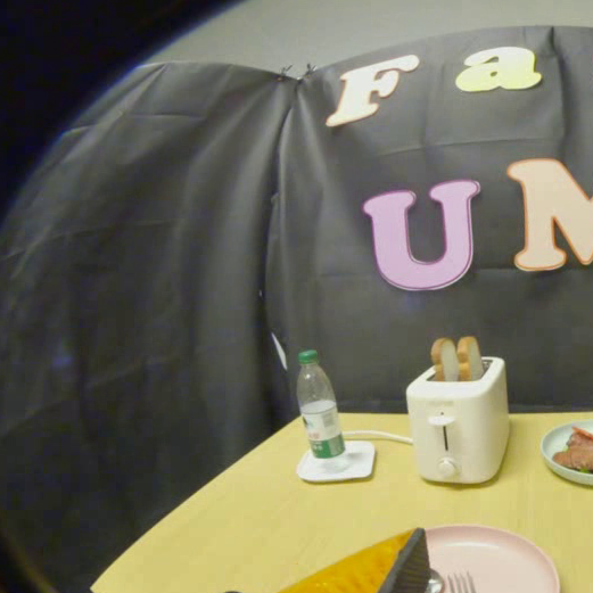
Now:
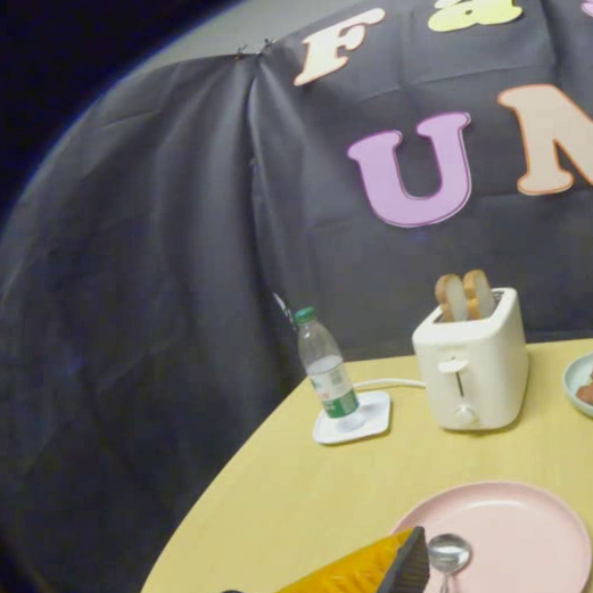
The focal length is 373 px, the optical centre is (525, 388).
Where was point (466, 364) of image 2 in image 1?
[453, 420]
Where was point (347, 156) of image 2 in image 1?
[362, 210]
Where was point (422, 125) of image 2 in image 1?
[435, 190]
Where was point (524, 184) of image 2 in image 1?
[520, 260]
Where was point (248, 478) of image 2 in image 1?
[228, 502]
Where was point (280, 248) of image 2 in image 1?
[288, 291]
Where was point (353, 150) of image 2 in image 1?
[368, 205]
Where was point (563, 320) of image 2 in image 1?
[545, 395]
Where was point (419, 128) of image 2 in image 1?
[432, 191]
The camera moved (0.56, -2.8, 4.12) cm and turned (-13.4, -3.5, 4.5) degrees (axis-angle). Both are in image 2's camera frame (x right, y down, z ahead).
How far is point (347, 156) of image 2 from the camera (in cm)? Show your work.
In image 1: (362, 210)
Lens distortion: too large to triangulate
Estimated depth ≈ 62.9 cm
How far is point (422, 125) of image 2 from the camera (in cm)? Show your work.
In image 1: (435, 190)
Lens distortion: too large to triangulate
Estimated depth ≈ 59.5 cm
